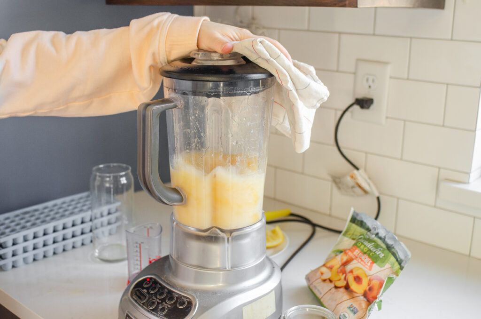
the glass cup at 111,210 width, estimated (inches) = 3
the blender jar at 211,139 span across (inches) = 10
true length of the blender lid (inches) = 6
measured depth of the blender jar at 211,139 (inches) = 42
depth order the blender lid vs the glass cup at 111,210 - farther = glass cup
